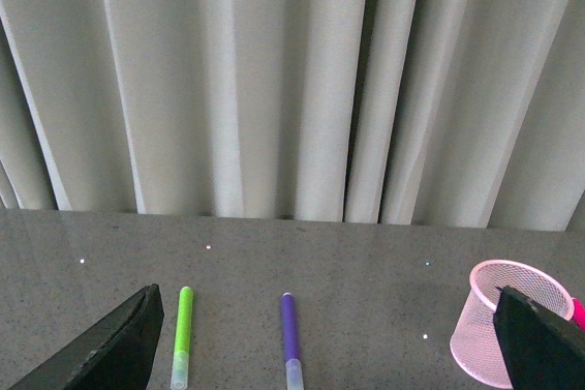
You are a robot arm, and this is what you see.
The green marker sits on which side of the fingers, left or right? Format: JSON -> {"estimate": "left"}
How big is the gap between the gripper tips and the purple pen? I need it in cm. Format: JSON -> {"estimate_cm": 36.0}
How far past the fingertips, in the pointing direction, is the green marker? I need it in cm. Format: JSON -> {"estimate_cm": 24.1}
